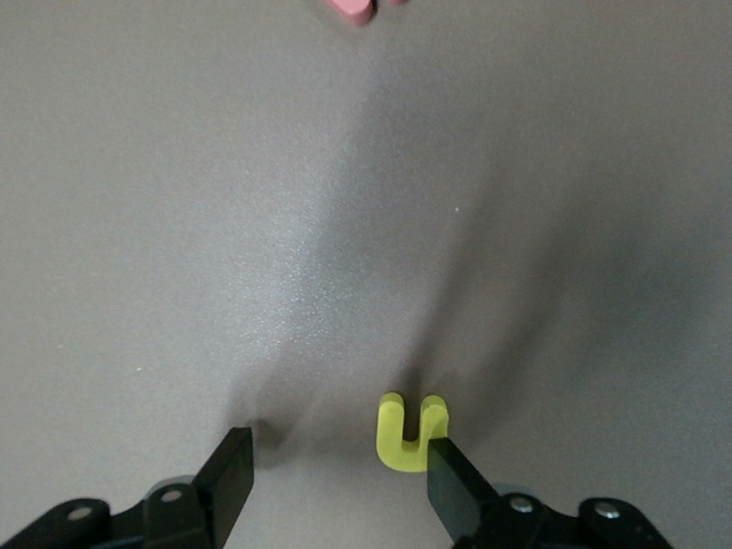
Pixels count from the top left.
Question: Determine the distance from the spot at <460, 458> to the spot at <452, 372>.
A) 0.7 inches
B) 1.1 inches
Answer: B) 1.1 inches

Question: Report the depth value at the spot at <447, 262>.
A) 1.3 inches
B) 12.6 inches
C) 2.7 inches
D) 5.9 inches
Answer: D) 5.9 inches

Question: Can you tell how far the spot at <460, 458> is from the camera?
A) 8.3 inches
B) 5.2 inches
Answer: B) 5.2 inches

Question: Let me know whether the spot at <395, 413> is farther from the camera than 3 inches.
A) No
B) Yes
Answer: B) Yes

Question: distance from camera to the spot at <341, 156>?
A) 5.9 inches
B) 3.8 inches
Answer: A) 5.9 inches

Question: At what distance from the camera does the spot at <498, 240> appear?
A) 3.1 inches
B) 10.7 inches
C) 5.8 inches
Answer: C) 5.8 inches

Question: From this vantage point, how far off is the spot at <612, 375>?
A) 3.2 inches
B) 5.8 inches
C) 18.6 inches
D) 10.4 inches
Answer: B) 5.8 inches

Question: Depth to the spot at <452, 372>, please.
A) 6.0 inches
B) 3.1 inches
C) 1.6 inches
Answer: A) 6.0 inches

